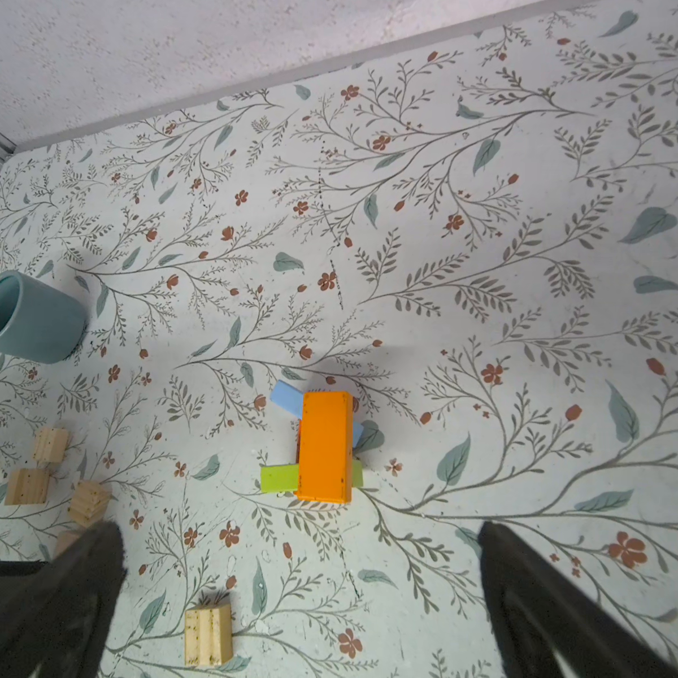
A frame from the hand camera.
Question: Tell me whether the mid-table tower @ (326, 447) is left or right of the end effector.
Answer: Right

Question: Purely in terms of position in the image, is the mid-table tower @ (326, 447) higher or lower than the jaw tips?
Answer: Higher

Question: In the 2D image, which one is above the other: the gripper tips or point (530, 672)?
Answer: The gripper tips

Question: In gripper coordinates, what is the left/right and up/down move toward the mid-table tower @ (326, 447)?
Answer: Right by 1.6 cm; down by 6.8 cm

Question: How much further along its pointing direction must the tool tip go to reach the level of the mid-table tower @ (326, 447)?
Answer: 10.5 cm

